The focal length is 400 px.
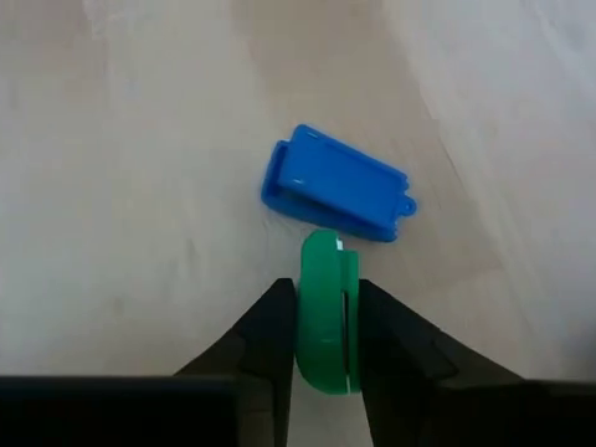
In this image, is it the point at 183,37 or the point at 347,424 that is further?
the point at 183,37

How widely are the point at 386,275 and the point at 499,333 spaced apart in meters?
0.035

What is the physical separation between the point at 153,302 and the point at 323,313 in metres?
0.050

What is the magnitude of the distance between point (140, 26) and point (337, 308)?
11.0cm

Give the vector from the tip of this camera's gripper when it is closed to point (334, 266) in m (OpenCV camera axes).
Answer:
(0.003, -0.010, -0.012)

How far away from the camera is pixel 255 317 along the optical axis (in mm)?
80

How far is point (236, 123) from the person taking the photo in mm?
124

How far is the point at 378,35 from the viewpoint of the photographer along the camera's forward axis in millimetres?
132

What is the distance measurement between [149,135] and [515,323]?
0.395ft

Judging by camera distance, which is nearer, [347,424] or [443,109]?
[347,424]

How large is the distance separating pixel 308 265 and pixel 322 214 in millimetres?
14

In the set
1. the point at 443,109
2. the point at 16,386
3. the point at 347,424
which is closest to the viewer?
the point at 16,386

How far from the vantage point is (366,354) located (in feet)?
0.276

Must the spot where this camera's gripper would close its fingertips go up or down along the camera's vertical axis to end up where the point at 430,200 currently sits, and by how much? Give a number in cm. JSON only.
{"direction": "up", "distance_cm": 2.7}

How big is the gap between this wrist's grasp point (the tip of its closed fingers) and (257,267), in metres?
0.020

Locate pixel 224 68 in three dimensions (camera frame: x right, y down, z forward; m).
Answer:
(-0.024, -0.049, 0.128)

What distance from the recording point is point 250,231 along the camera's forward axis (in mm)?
117

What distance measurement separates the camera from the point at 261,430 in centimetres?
4.4

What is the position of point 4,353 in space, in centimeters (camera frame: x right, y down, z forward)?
(-8.1, 3.6, 10.6)

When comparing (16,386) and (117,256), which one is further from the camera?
(117,256)

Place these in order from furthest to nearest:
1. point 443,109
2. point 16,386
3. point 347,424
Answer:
point 443,109
point 347,424
point 16,386

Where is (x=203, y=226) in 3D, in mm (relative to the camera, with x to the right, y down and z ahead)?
(-28, 1, 116)

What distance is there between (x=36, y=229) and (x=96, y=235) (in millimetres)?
18

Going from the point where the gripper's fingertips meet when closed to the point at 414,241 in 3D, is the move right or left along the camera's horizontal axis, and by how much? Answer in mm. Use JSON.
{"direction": "right", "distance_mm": 27}

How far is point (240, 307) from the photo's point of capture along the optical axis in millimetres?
112

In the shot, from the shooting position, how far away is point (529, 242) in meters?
0.119

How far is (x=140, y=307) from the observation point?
111mm
